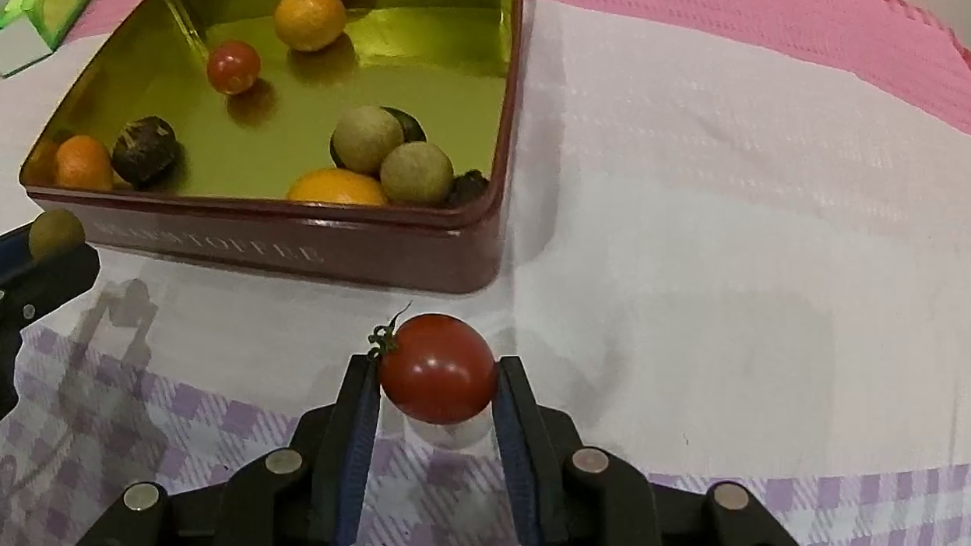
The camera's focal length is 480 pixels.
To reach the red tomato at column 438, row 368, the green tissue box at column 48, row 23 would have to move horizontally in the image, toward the right.
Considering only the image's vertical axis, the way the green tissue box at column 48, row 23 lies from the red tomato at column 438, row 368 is up.
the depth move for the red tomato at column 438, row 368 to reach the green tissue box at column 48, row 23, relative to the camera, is farther
